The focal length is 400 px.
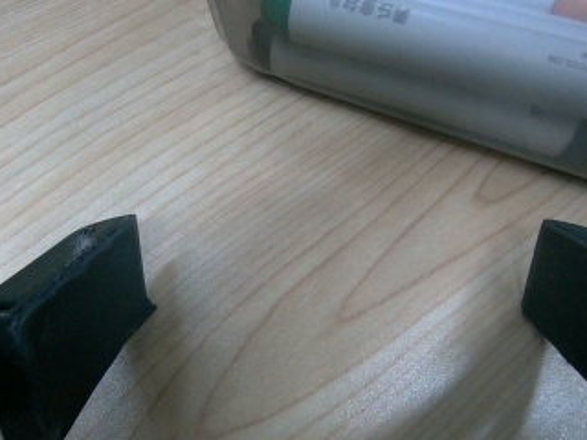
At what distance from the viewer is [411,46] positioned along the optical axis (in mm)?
94

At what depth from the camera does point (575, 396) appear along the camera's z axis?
0.088 m

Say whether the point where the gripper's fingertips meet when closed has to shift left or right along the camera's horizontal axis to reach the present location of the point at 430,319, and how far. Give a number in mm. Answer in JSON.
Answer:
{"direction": "right", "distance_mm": 22}

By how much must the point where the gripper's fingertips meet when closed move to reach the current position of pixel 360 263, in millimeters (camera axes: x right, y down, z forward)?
(6, 3, -12)

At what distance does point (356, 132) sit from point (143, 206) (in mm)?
64

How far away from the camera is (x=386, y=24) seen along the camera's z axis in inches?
3.68

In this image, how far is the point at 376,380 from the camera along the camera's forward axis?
0.295ft

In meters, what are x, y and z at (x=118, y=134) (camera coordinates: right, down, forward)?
(-0.052, -0.025, 0.119)

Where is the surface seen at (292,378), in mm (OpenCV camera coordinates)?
(0, 36, 90)

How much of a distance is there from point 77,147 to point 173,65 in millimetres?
40

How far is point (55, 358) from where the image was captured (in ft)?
0.201

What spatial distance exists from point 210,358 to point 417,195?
0.069 metres

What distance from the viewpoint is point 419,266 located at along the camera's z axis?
101mm

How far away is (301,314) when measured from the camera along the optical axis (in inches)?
3.79

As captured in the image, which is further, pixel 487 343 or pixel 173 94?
pixel 173 94

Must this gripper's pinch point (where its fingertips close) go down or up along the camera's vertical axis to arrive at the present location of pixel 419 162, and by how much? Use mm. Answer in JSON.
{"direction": "up", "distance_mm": 24}

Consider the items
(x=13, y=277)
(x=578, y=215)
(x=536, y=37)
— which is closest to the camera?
(x=13, y=277)

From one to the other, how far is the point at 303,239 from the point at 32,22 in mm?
124

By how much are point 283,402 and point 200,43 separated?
0.114m

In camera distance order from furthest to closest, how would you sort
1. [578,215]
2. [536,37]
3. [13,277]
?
[578,215] → [536,37] → [13,277]

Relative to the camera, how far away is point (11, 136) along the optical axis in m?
0.119

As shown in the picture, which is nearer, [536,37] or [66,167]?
[536,37]

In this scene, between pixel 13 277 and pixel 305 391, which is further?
pixel 305 391

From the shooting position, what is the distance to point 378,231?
10.5 centimetres

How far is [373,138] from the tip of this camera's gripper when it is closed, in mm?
35

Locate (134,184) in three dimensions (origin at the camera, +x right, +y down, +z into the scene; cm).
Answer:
(-4.4, -1.0, 11.2)
